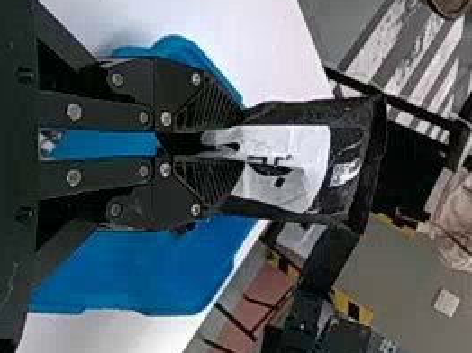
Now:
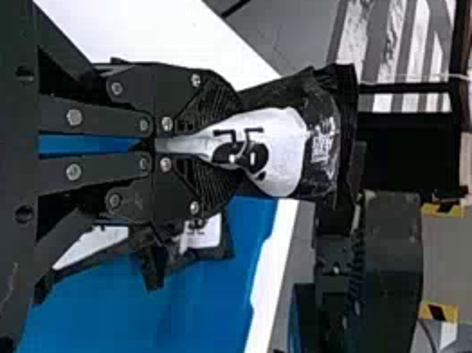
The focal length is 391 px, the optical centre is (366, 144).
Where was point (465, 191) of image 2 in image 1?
[427, 217]
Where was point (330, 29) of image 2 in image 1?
[367, 19]
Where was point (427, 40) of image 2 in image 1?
[448, 61]
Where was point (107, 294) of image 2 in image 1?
hidden
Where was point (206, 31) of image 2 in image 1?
[288, 25]
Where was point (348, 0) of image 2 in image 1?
out of view
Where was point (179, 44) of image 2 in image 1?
[264, 30]
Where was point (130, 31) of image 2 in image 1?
[235, 11]
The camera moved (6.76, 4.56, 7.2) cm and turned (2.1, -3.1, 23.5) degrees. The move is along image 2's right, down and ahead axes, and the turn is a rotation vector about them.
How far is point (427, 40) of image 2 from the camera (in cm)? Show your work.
In image 1: (448, 61)
Lens distortion: small
Corrected for the turn = (448, 61) rotated by (-2.1, 3.1, -23.5) degrees = (432, 45)
Disparity in x = 432 - 427 = 5 px, too small to triangulate
Depth ~ 485.1 cm
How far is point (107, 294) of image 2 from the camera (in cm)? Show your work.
In image 1: hidden, so can't triangulate
Depth ~ 37.9 cm
